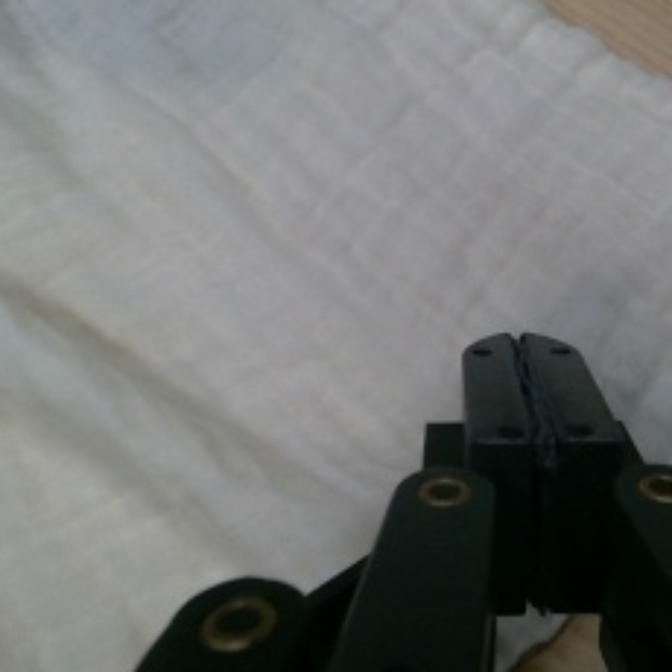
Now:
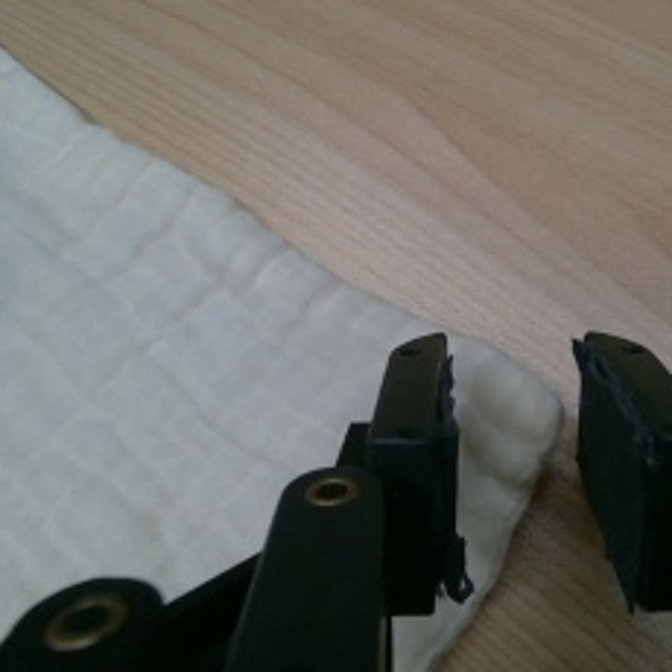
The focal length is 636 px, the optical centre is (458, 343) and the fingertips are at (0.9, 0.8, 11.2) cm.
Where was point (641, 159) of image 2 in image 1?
out of view
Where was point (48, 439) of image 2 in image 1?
[344, 176]
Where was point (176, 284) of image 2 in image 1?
[445, 40]
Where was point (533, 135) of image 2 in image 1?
out of view
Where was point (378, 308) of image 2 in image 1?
[645, 77]
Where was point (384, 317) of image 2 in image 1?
[653, 84]
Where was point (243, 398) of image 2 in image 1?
[525, 147]
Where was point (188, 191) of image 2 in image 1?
out of view
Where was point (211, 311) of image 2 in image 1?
[482, 68]
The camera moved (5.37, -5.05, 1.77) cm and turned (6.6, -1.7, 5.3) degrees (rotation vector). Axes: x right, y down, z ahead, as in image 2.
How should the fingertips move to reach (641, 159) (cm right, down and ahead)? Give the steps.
Same point in image 1: out of view, so can't triangulate
Estimated depth: about 14.6 cm
Right of the camera = (x - centre x) * depth / focal length = (641 - 458) * 14.6 / 636 = 4.2 cm
Down from the camera = (y - centre y) * depth / focal length = (159 - 343) * 14.6 / 636 = -4.2 cm
Offset = (right, down, depth) - fingertips = (4.2, -4.2, 14.6) - (0.9, 0.8, 11.2) = (3.3, -5.0, 3.4) cm
Between the fingers? no
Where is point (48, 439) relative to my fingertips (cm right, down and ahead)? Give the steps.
Same point in image 1: (344, 176)
Lens distortion: small
With the camera's turn undone = (344, 176) rotated by (-6.6, 1.7, -5.3) degrees = (354, 263)
Shift in x = 354 - 48 = 306 px
Pixels from centre = 354 - 458 = -104 px
Depth = (focal length * move right - pixels from centre * move ahead) / shift = (636 * 5.37 - (-104) * 1.77) / 306 = (3415.32 - (-184.08)) / 306 = 3599.4 / 306 = 11.8 cm
Right of the camera = (x - centre x) * depth / focal length = (48 - 458) * 11.8 / 636 = -7.6 cm
Down from the camera = (y - centre y) * depth / focal length = (439 - 343) * 11.8 / 636 = 1.8 cm
Offset = (right, down, depth) - fingertips = (-7.6, 1.8, 11.8) - (0.9, 0.8, 11.2) = (-8.5, 1.0, 0.6) cm
Between the fingers? no
